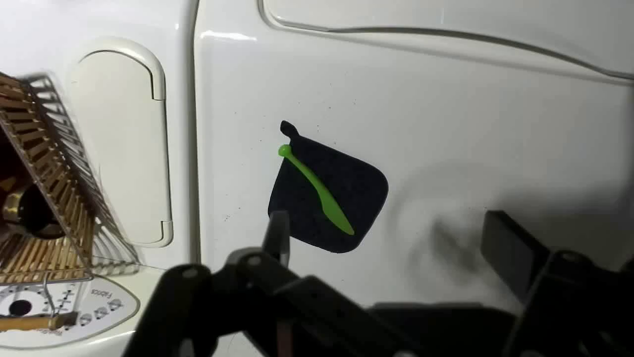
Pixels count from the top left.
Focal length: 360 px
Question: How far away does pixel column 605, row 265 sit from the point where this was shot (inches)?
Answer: Around 23.0in.

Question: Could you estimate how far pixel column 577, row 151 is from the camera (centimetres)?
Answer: The depth is 49.7cm.

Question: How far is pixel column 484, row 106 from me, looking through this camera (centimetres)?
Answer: Maybe 48.2cm.

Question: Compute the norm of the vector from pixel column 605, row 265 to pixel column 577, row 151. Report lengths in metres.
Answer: Roughly 0.223m.

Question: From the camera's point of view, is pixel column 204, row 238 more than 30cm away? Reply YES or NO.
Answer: YES

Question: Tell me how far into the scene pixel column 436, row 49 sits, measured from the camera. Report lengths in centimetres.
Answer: Roughly 45.4cm from the viewpoint.

